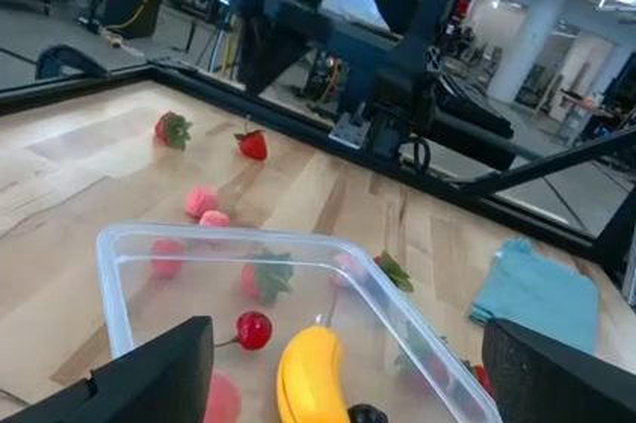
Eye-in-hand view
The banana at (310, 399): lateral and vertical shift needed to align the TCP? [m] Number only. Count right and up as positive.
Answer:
(-0.008, -0.097)
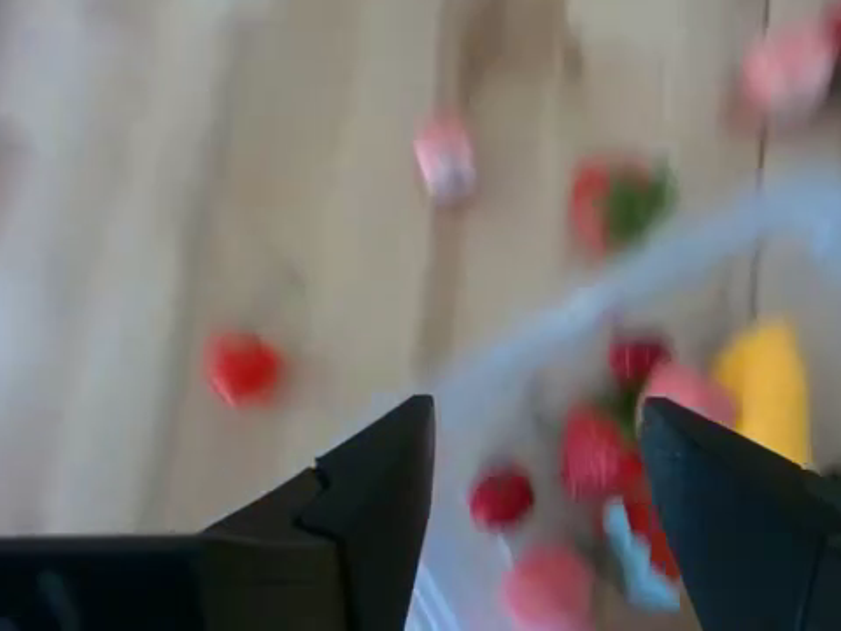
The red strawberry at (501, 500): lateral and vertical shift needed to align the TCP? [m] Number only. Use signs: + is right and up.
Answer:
(-0.005, -0.080)
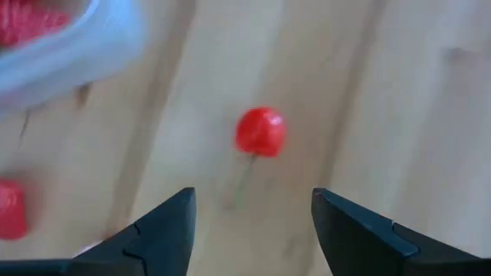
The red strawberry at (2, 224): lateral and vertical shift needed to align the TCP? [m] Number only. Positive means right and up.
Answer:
(-0.135, -0.031)
